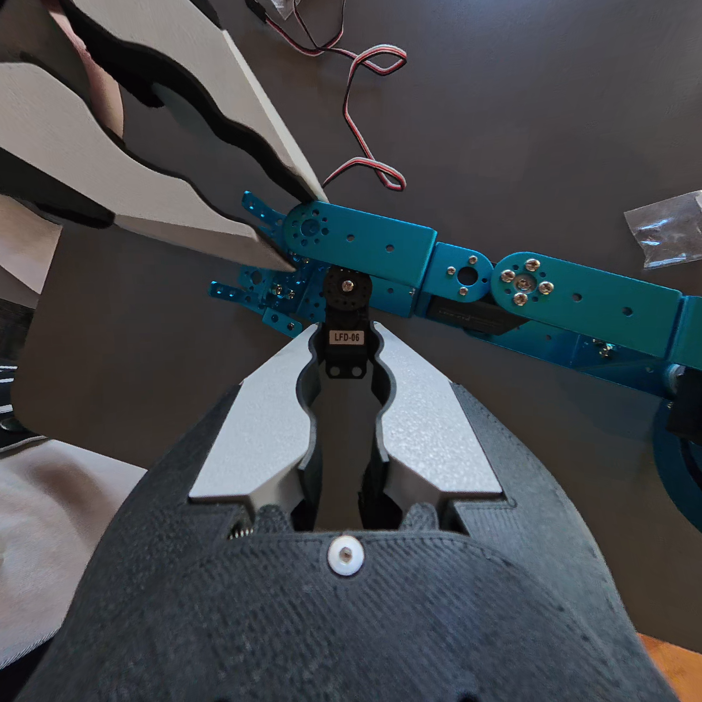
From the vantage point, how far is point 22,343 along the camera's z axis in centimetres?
124.5

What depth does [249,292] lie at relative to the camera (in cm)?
15.8

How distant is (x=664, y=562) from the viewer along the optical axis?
0.581 feet

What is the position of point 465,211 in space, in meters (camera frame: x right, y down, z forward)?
(0.070, -0.085, 0.181)

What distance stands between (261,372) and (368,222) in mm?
74

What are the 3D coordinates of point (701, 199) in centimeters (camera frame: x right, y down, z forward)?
(20.6, -8.9, 17.3)

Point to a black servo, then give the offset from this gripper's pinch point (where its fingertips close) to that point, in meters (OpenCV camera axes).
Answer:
[346, 300], offset (0.000, -0.008, -0.030)

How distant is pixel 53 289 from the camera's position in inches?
7.27

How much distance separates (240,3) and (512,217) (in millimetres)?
215

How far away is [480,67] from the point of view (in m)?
0.181

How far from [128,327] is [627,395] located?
309 millimetres

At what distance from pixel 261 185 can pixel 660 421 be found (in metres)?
0.278

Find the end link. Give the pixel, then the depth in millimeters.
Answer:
(364, 239), 122 millimeters

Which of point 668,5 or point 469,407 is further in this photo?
point 668,5

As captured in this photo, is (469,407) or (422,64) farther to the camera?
(422,64)

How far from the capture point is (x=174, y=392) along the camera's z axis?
183mm

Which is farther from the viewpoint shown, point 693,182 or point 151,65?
point 693,182

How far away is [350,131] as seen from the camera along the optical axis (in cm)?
18.2

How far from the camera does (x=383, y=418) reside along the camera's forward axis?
3.23 inches
